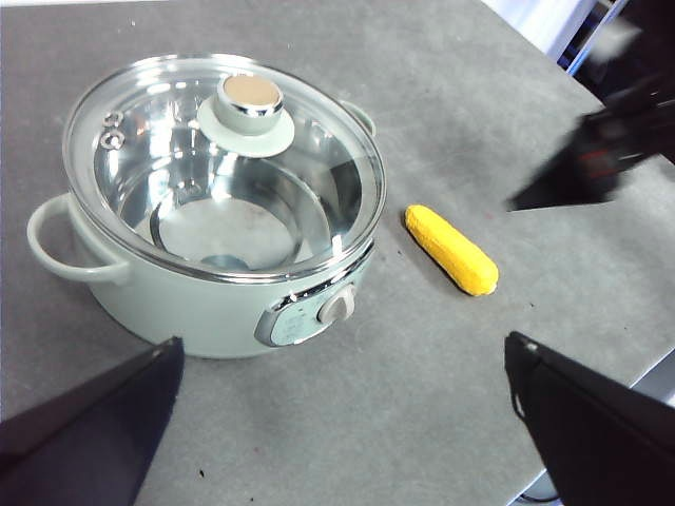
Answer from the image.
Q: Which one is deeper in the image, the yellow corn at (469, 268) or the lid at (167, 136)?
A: the yellow corn
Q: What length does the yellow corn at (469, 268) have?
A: 0.136 metres
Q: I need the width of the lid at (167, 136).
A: 0.233 metres
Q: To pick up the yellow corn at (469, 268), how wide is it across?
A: 0.040 metres
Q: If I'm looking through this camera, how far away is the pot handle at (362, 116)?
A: 0.476 metres
